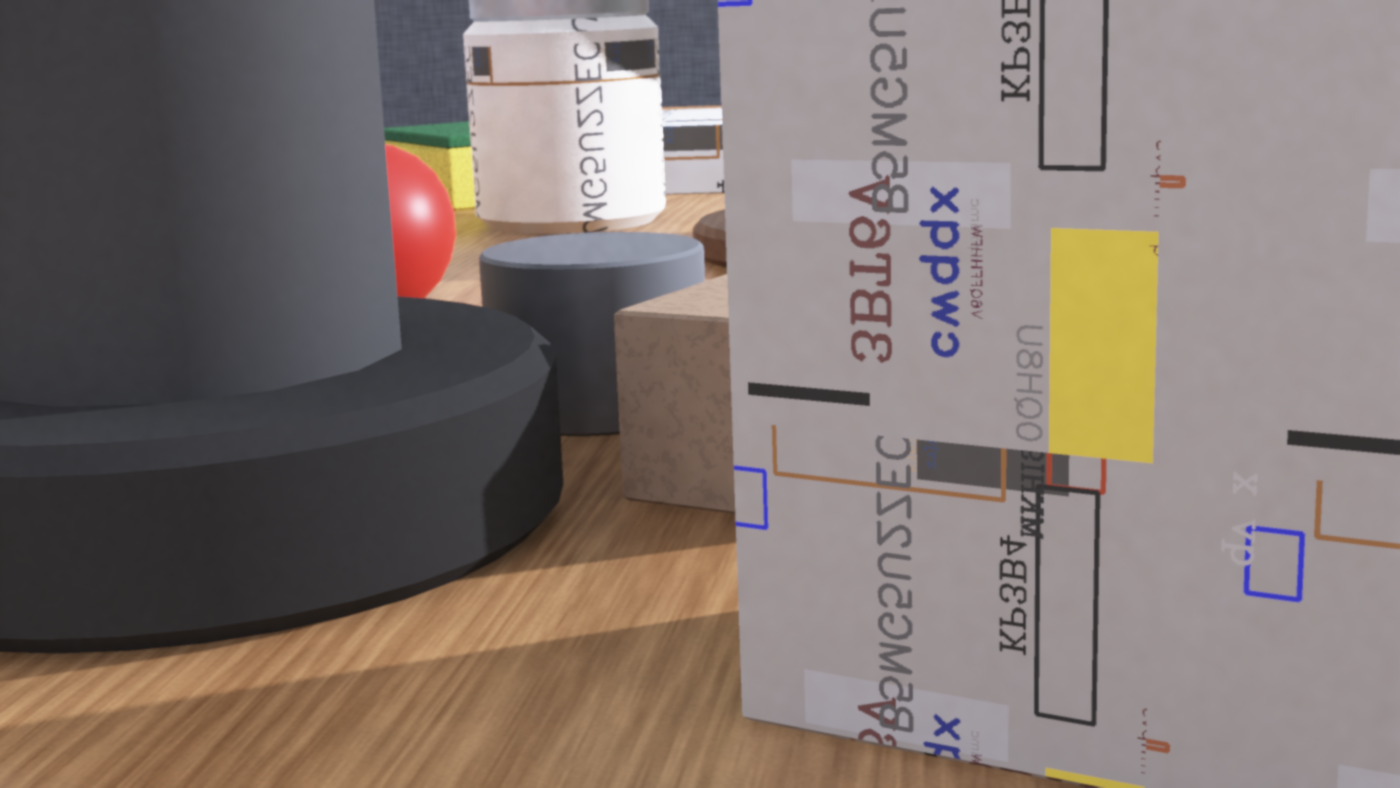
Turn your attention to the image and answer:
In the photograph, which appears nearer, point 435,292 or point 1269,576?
point 1269,576

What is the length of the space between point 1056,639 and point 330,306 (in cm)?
15.3

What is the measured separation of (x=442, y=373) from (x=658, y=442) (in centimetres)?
5.1

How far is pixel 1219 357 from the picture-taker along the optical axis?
19.6 cm

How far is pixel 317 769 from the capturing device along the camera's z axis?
0.756 feet

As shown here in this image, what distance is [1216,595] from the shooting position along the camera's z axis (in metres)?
0.202

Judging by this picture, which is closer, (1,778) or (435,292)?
(1,778)

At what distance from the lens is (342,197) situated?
306mm

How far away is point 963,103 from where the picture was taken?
0.670ft

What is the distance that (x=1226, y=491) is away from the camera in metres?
0.199

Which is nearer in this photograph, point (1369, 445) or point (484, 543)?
point (1369, 445)

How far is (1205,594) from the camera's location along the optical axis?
20.3 cm

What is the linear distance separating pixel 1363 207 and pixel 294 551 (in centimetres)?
17.2

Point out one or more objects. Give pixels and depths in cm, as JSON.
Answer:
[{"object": "jar", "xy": [564, 115], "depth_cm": 72.6}]

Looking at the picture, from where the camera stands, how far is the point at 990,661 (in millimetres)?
219

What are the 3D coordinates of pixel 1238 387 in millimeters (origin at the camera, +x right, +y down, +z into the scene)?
(62, -1, 195)

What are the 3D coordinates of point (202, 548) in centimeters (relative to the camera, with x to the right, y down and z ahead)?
(-7.9, 2.5, 27.1)

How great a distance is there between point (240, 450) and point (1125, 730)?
0.143 m
